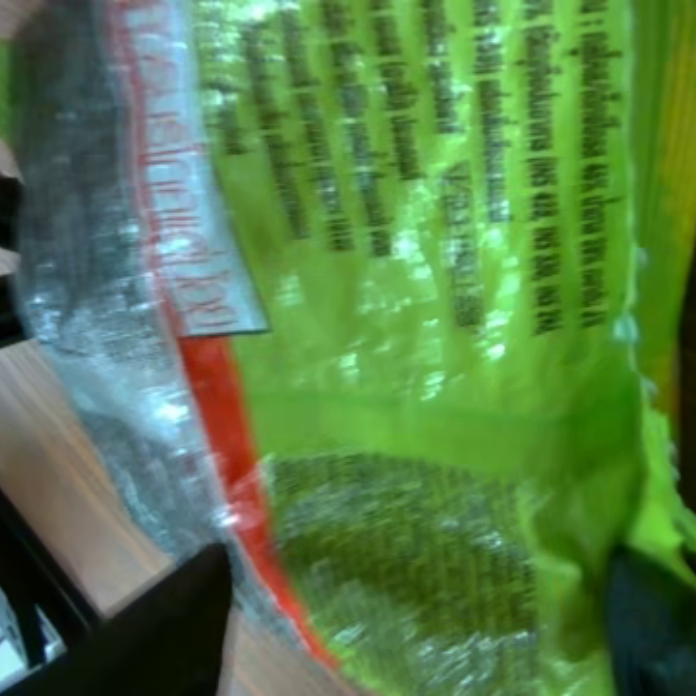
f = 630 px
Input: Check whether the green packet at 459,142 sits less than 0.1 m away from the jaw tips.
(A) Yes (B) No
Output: (A) Yes
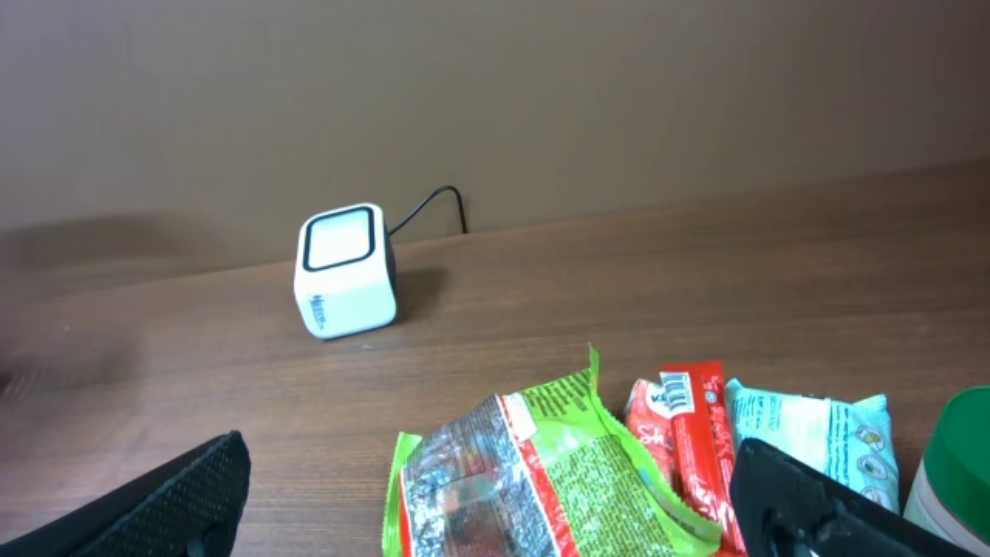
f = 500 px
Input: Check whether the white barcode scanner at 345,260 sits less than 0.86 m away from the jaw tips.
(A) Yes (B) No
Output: (A) Yes
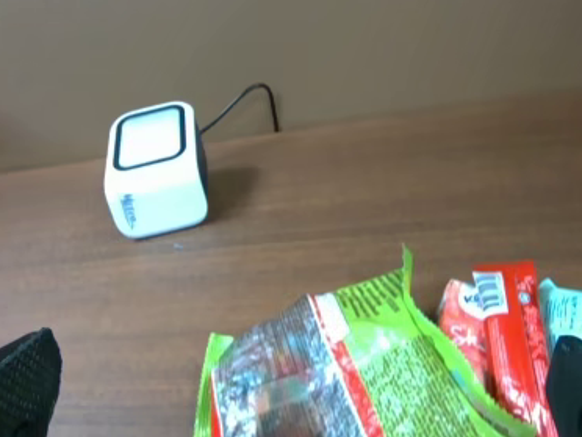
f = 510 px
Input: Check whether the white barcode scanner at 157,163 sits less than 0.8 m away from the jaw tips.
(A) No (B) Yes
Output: (B) Yes
